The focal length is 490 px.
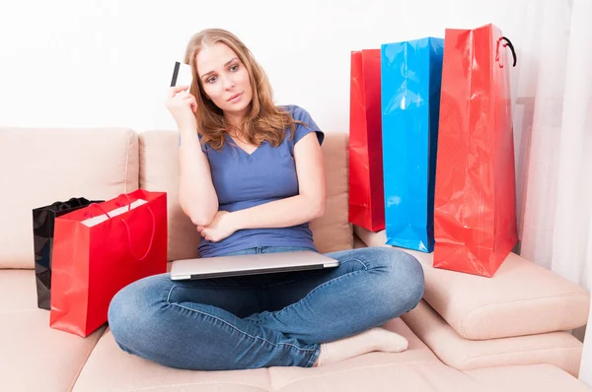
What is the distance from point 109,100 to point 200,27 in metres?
0.42

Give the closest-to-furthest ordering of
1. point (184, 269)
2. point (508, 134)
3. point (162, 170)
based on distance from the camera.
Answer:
point (184, 269) < point (508, 134) < point (162, 170)

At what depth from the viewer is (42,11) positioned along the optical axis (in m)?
1.67

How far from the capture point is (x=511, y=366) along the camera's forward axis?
1.02 metres

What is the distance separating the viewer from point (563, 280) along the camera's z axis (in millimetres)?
1128

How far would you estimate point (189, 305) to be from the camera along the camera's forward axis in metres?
1.01

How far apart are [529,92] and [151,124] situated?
4.11ft

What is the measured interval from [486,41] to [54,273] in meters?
1.10

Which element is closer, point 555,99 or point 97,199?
point 555,99

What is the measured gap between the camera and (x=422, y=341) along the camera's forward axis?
1161 mm

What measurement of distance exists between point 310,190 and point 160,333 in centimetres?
61

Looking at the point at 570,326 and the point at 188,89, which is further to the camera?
the point at 188,89

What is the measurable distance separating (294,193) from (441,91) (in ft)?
1.68

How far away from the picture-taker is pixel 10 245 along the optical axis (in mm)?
1440

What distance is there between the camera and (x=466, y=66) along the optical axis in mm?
1145

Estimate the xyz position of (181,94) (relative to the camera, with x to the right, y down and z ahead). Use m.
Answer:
(-0.33, -0.29, 1.38)

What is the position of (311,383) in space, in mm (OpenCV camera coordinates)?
(29, 361, 936)

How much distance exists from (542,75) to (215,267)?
3.12 ft

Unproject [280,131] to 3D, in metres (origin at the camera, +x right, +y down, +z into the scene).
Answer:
(-0.05, -0.19, 1.45)

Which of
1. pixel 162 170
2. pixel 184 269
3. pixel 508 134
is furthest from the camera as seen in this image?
pixel 162 170

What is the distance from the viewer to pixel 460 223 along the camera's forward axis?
1186 millimetres

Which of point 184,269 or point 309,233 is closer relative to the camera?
point 184,269

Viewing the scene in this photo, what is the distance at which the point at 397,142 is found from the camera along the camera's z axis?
1351 millimetres
